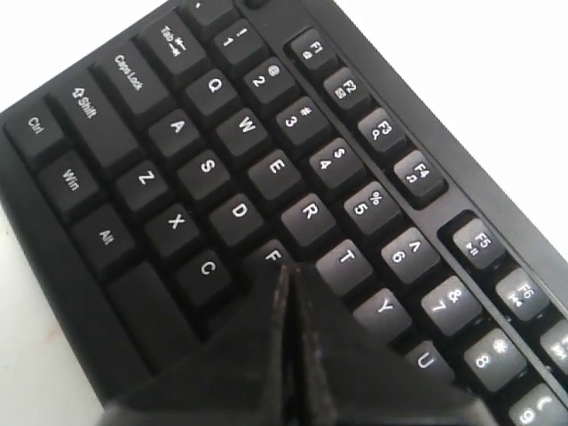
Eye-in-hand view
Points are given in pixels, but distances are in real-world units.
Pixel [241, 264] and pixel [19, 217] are 8.2cm apart.
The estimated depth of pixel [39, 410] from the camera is 15.3cm.
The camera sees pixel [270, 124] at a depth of 15.3cm.
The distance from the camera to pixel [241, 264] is 14.2cm.
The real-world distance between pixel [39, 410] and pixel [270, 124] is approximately 12.8cm.
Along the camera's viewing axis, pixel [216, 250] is 14.4cm out.
